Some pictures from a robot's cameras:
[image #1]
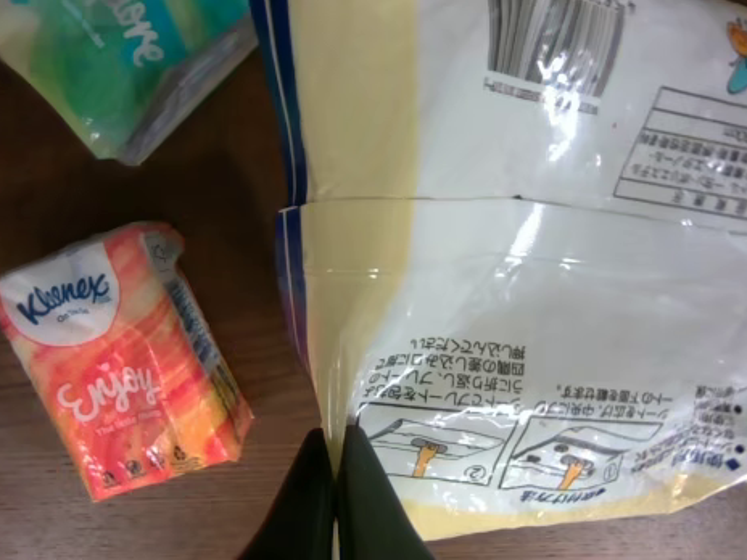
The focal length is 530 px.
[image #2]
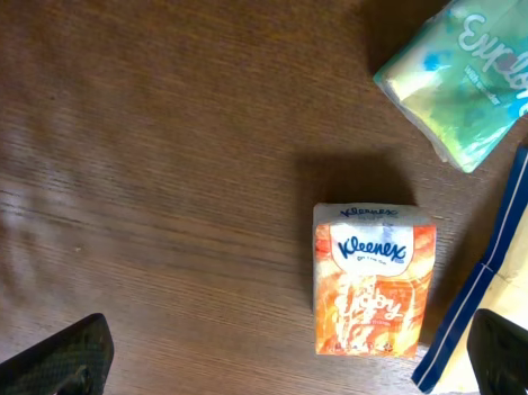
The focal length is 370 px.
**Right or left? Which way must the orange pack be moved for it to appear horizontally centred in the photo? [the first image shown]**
Right

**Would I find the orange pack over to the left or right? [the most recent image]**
Right

